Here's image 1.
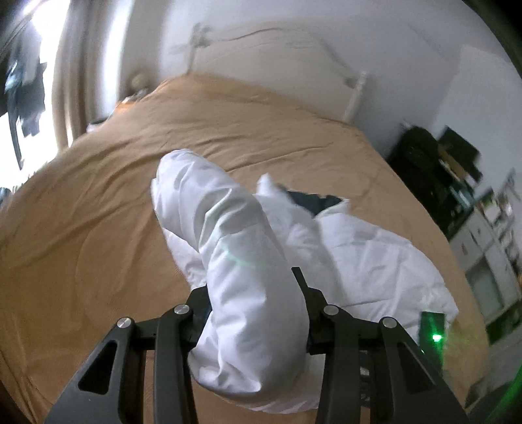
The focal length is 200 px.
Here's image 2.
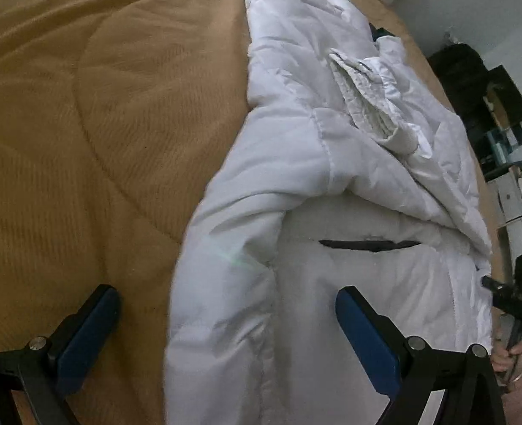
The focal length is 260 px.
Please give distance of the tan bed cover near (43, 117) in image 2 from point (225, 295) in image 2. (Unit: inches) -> 4.6
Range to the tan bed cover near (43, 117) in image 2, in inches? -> 3.3
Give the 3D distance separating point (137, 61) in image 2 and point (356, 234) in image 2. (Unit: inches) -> 6.7
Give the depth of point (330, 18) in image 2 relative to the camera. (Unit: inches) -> 10.3
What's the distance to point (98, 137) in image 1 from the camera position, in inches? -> 15.9
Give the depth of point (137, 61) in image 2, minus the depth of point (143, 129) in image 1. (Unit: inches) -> -14.8
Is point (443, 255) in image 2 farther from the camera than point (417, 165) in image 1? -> no
